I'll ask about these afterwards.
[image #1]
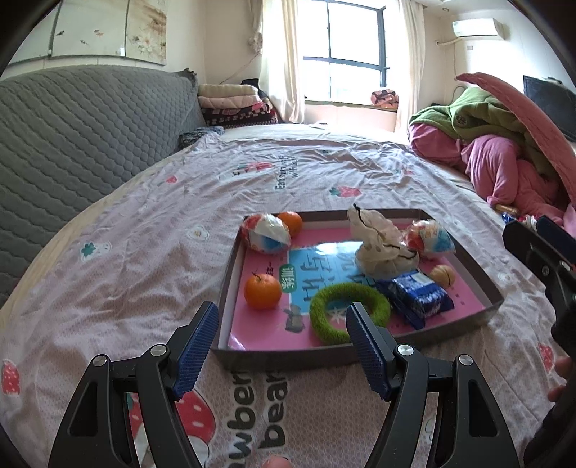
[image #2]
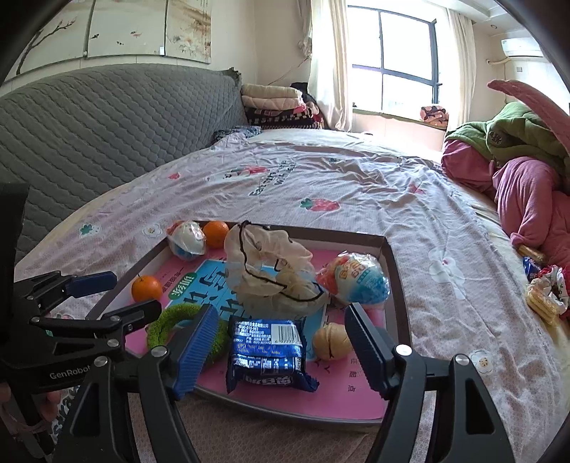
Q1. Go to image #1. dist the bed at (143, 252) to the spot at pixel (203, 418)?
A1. 25.9 cm

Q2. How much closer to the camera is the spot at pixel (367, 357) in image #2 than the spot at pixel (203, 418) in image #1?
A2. 4.3 cm

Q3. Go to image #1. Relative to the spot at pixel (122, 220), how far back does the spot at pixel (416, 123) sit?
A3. 43.6 cm

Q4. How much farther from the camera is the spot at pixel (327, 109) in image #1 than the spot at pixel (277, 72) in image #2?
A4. 38.6 cm

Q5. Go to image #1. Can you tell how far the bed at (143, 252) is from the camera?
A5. 29.2 cm

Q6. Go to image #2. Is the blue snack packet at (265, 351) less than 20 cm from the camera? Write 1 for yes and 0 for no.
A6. 1

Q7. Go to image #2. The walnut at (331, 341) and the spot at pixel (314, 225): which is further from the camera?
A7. The spot at pixel (314, 225)

